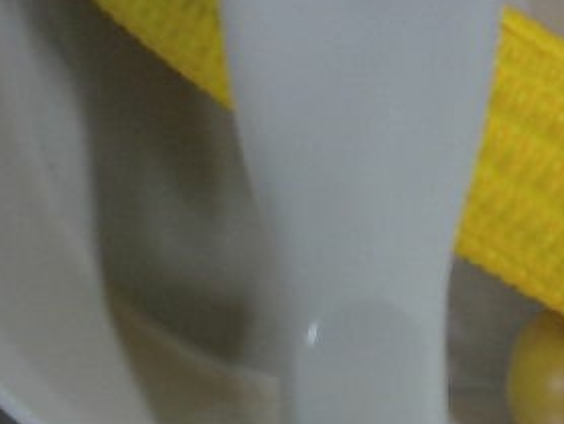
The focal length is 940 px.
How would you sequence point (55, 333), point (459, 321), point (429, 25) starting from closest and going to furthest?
point (429, 25)
point (55, 333)
point (459, 321)

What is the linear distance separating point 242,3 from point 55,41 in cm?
11.7

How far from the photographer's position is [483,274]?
0.233m

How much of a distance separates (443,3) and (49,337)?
127 millimetres

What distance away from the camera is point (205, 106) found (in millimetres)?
229

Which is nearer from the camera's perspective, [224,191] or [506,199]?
[506,199]

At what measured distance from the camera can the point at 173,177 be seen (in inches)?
9.19

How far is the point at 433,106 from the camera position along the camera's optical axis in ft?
0.400

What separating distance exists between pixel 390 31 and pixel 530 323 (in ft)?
0.362

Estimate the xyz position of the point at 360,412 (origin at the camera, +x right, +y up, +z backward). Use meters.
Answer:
(0.010, -0.026, -0.122)

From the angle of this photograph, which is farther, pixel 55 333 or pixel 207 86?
pixel 55 333

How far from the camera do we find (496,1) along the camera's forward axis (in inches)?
4.98

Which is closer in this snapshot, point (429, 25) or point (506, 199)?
point (429, 25)

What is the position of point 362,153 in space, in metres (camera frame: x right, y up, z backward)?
(0.010, 0.007, -0.121)

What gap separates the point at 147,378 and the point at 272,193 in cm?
11.6

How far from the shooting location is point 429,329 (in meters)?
0.124

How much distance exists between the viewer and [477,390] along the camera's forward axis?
0.776ft

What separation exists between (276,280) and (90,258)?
0.120 metres

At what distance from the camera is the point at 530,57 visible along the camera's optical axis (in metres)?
0.180

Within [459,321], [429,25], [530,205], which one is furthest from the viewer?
[459,321]

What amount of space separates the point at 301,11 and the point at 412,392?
52 mm

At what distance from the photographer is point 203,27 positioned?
0.183 m

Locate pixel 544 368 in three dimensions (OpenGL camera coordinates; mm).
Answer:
(57, -34, -200)
